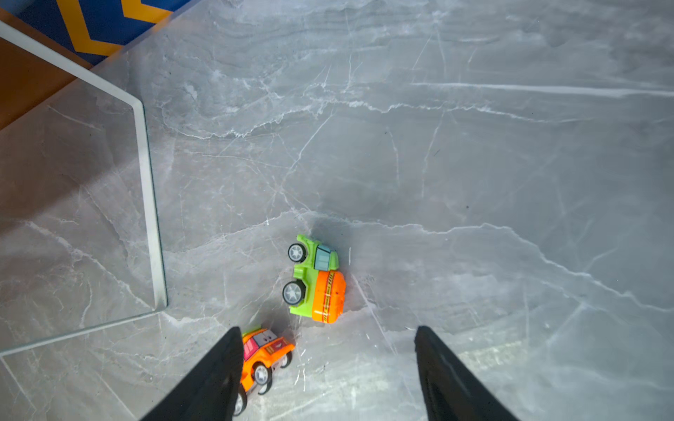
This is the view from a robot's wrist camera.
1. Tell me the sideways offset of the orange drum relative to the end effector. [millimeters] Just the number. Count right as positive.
3
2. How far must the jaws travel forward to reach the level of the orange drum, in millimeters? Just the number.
46
